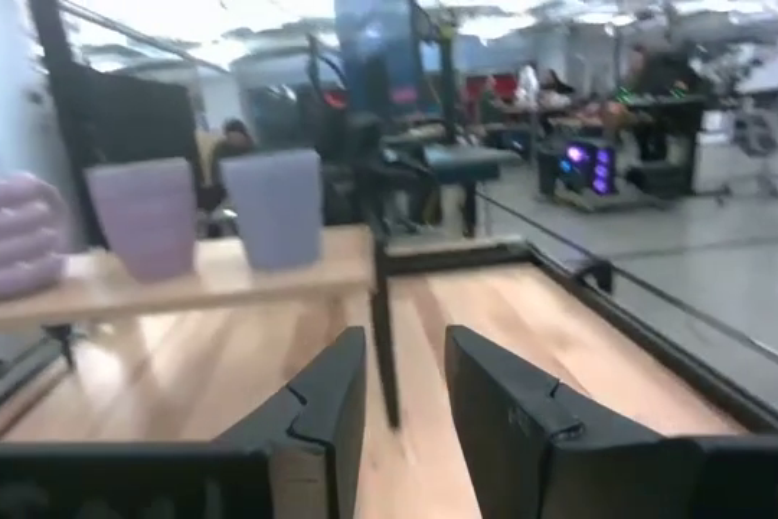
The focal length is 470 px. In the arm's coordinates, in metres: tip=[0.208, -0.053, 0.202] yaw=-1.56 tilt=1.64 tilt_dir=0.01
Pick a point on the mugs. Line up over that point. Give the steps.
Mugs: pixel (146, 214)
Spot straight below the gripper: below the picture
Error right in the picture: about -0.198 m
Error up in the picture: about 0.300 m
Picture right, in the arm's axes = (cos(yaw), sin(yaw)) = (cos(-1.56), sin(-1.56)) = (0.011, -1.000)
Picture up, in the arm's axes = (-sin(yaw), cos(yaw)) = (1.000, 0.011)
Move = error right * picture right + error up * picture up = -0.198 * (0.011, -1.000) + 0.300 * (1.000, 0.011) = (0.298, 0.201) m
New position = tip + move = (0.208, -0.053) + (0.298, 0.201) = (0.506, 0.148) m
Distance to move = sqrt(0.298^2 + 0.201^2) = 0.359 m
Lined up before moving (within 0.02 m)? 0.359 >= 0.02, so no
